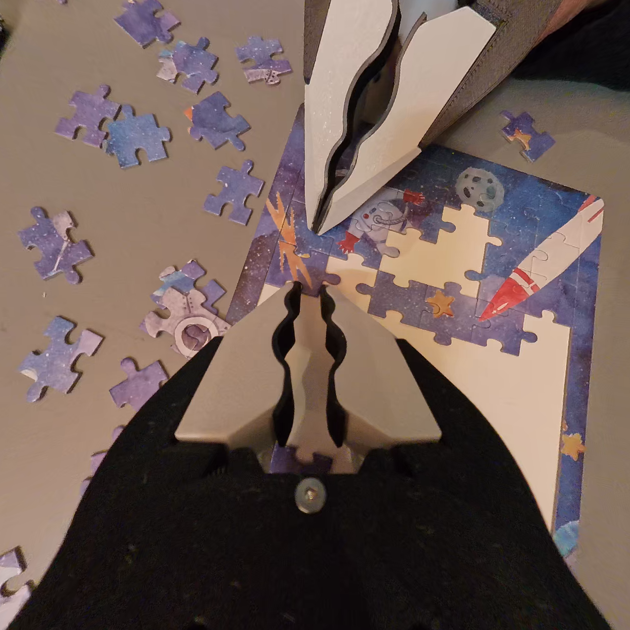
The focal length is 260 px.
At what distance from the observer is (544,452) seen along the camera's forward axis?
0.490 feet

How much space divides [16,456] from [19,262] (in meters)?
0.10

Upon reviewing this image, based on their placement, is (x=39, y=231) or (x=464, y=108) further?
(x=39, y=231)

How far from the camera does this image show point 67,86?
0.530 ft

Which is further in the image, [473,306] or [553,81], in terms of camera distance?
[553,81]

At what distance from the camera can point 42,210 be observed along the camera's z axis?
14.8cm

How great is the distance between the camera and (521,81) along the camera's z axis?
19.3 centimetres

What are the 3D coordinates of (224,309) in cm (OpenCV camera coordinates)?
(-5.1, -0.3, 14.9)

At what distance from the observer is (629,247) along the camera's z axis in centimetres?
17.7

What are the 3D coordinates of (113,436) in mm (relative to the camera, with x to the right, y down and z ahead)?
(-101, 61, 132)

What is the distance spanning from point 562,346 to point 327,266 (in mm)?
151

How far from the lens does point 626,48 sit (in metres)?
0.17

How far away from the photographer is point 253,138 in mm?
168

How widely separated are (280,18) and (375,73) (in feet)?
0.42

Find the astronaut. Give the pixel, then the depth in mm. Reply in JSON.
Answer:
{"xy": [378, 221], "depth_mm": 165}

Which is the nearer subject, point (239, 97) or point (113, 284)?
point (113, 284)

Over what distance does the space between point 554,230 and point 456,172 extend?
75 millimetres

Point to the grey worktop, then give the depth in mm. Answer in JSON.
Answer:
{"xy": [102, 218], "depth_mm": 151}

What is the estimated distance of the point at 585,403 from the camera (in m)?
0.16

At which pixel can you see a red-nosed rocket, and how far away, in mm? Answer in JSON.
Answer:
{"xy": [511, 296], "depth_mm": 164}
